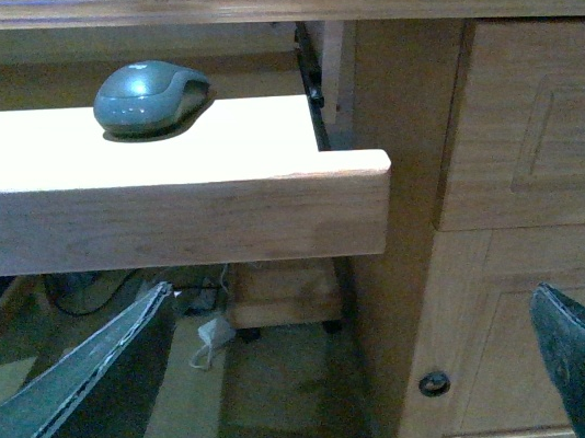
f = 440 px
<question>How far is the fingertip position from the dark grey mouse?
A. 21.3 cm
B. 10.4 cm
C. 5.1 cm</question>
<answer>A</answer>
